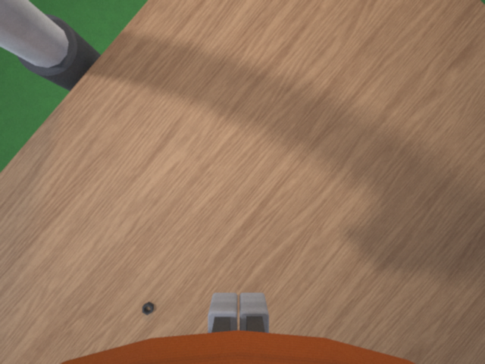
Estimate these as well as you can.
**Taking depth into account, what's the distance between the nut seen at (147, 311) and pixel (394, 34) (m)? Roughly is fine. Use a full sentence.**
distance from the nut seen at (147, 311) to pixel (394, 34) is roughly 0.62 m

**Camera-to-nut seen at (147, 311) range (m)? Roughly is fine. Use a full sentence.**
From the lens, the nut seen at (147, 311) is about 0.39 m away.

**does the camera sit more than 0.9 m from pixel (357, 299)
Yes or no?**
no

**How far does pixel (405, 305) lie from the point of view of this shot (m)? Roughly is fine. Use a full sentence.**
Judging by eye, pixel (405, 305) is 0.42 m from the camera.

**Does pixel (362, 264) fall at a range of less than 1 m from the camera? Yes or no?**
yes

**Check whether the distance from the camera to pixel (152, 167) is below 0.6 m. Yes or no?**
yes

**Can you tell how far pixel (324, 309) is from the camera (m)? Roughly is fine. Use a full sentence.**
The estimated depth of pixel (324, 309) from the camera is 0.41 m.

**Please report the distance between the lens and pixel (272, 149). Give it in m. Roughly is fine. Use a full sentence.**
Pixel (272, 149) lies at roughly 0.39 m from the camera.

